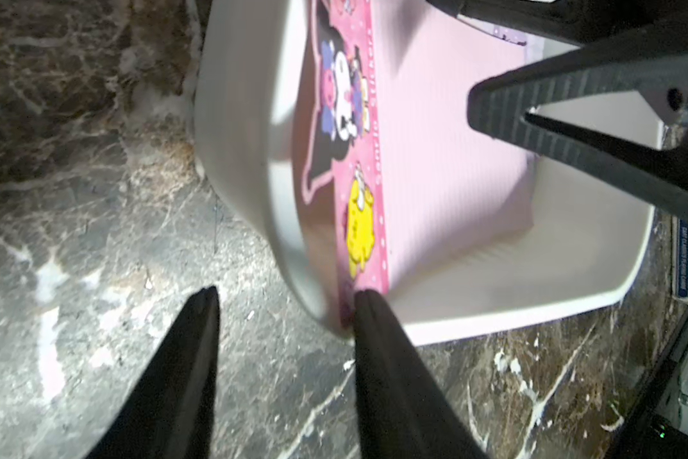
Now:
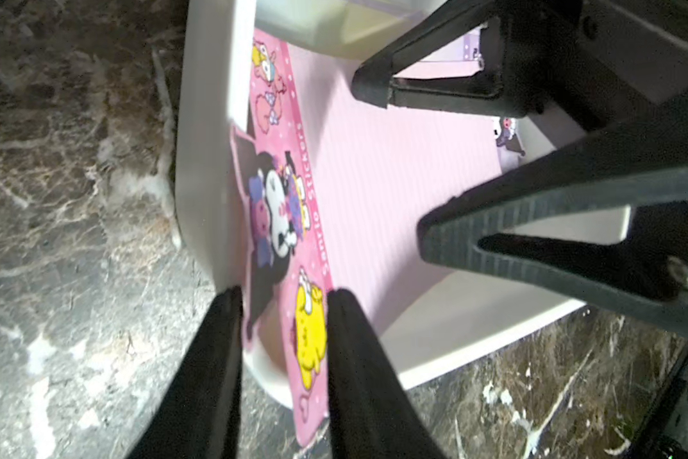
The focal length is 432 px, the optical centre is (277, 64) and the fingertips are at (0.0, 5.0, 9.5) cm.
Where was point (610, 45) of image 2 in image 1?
out of view
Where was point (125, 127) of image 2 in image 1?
[150, 38]
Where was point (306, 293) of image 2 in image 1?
[359, 190]
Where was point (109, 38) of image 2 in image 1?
out of view
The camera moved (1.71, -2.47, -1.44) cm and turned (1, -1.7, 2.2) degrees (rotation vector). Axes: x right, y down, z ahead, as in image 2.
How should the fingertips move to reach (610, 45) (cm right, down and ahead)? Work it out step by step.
In image 1: out of view, so can't triangulate
Estimated depth ≈ 12.7 cm
Right of the camera = (x − centre x) × depth / focal length = (610 − 277) × 12.7 / 432 = 9.8 cm
Down from the camera = (y − centre y) × depth / focal length = (45 − 64) × 12.7 / 432 = -0.6 cm
From the fingertips = (right, down, depth) − fingertips = (9.8, -0.6, 12.7) − (0.0, 5.0, 9.5) = (9.8, -5.6, 3.2) cm
Between the fingers? no
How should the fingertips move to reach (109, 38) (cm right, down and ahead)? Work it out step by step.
In image 1: out of view, so can't triangulate
Estimated depth ≈ 15.0 cm
Right of the camera = (x − centre x) × depth / focal length = (109 − 277) × 15.0 / 432 = -5.8 cm
Down from the camera = (y − centre y) × depth / focal length = (38 − 64) × 15.0 / 432 = -0.9 cm
From the fingertips = (right, down, depth) − fingertips = (-5.8, -0.9, 15.0) − (0.0, 5.0, 9.5) = (-5.8, -5.9, 5.5) cm
Between the fingers? no
